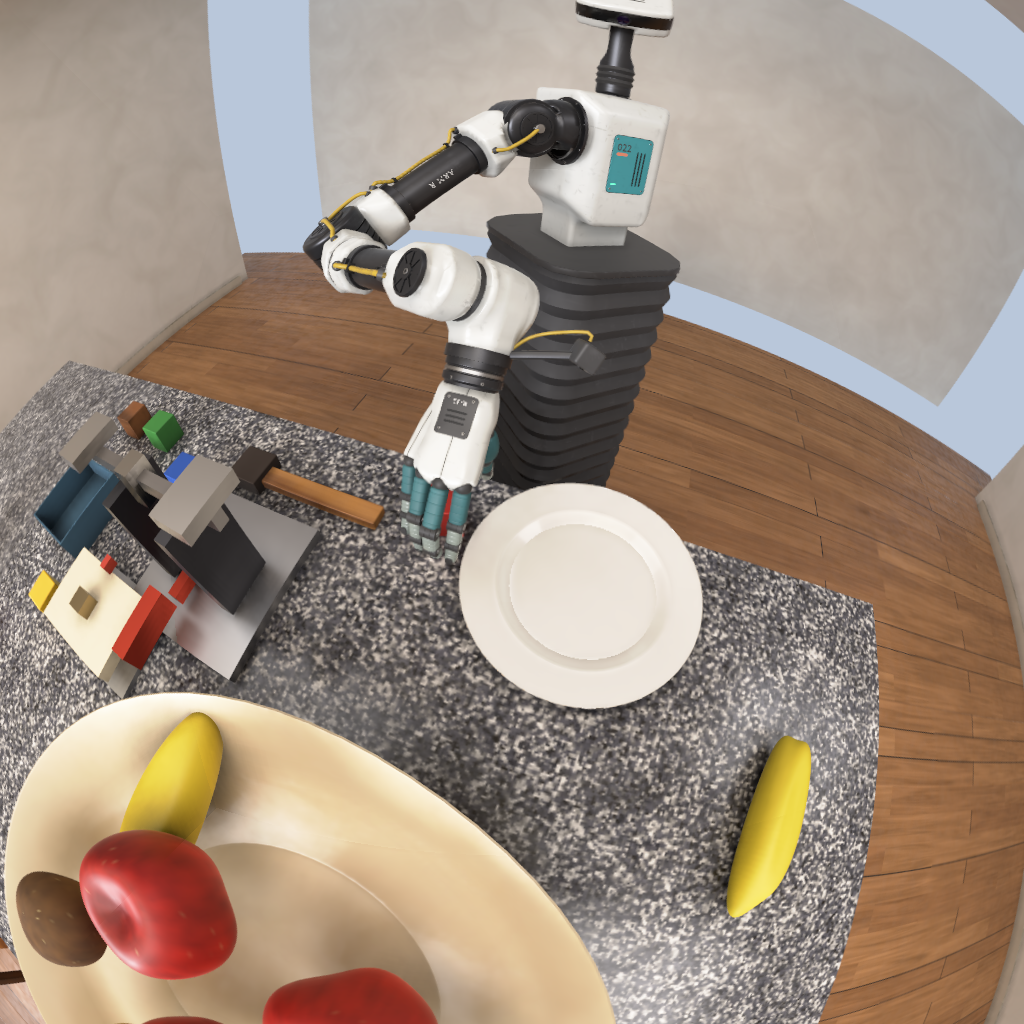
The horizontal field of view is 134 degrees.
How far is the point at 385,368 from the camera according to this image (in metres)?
2.238

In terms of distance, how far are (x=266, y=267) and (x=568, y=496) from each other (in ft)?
13.615

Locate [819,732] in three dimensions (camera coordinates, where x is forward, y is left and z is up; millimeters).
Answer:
(411, -392, -281)

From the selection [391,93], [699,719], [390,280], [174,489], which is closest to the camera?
[174,489]

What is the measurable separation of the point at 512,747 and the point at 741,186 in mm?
3974

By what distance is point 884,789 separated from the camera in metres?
1.054

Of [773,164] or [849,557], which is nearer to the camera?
[849,557]

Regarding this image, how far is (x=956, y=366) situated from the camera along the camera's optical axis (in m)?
2.560

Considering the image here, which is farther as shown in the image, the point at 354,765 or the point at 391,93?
the point at 391,93

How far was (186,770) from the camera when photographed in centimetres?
24.5

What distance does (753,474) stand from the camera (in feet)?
6.515

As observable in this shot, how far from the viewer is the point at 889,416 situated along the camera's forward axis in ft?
8.511

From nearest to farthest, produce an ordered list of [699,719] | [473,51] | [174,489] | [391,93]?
[174,489] < [699,719] < [473,51] < [391,93]

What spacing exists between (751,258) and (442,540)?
3.890 m

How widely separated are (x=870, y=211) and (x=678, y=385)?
260.5cm

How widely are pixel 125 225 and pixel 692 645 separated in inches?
145.71

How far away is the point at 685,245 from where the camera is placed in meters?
3.078

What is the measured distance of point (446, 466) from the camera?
38.8cm

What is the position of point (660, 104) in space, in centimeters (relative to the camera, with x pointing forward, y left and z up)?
(218.0, -114.1, 313.0)

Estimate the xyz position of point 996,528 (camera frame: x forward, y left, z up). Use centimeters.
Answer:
(187.4, -375.4, -12.8)

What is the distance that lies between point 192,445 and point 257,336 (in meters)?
2.400

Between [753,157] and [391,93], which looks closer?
[753,157]

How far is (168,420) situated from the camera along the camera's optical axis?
579 mm
